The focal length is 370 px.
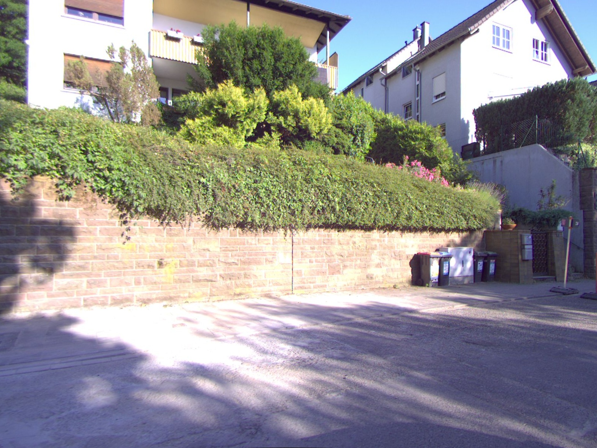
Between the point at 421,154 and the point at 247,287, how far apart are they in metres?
12.1

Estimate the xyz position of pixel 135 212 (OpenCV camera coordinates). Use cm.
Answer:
(-307, -21, 686)

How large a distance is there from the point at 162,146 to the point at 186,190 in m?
1.09

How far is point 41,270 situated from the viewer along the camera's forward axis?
6091mm

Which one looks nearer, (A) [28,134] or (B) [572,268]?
(A) [28,134]

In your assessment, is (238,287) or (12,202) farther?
(238,287)

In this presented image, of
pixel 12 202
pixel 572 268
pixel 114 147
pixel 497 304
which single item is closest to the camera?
pixel 12 202

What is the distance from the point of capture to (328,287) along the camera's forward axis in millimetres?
9177

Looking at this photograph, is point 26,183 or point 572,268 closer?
point 26,183

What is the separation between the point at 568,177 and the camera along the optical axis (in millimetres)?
14069

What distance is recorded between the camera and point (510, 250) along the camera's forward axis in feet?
38.4

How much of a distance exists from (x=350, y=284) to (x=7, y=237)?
7214mm

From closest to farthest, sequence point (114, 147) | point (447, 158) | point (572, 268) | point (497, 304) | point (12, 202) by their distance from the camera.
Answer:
point (12, 202), point (114, 147), point (497, 304), point (572, 268), point (447, 158)

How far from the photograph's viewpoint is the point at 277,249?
333 inches

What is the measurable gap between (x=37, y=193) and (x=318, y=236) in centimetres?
578

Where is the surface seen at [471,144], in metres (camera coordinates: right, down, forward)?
(9.08, -4.03, 19.52)

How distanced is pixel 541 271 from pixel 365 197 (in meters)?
7.46

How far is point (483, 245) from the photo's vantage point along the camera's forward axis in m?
12.2

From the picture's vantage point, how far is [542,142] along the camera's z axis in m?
15.8

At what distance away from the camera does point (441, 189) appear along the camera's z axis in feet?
36.6

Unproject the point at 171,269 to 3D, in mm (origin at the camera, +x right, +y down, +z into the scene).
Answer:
(-2527, 864, 7236)

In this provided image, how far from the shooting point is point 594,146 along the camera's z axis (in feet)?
51.4

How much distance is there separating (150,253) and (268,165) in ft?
10.4
